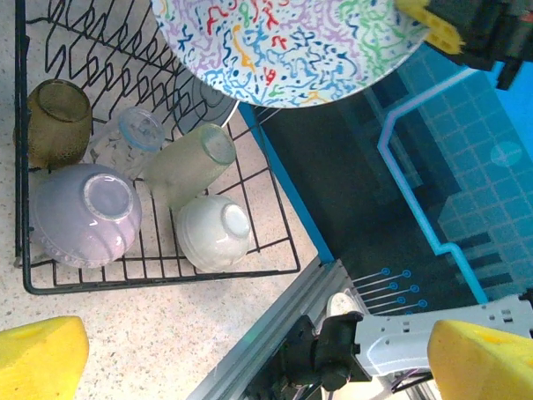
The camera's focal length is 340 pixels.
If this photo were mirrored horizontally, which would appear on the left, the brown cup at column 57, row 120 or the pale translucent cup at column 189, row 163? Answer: the pale translucent cup
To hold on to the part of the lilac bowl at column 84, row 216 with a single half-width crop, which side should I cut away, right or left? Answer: right
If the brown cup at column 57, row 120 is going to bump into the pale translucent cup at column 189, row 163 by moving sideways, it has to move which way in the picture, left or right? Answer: right
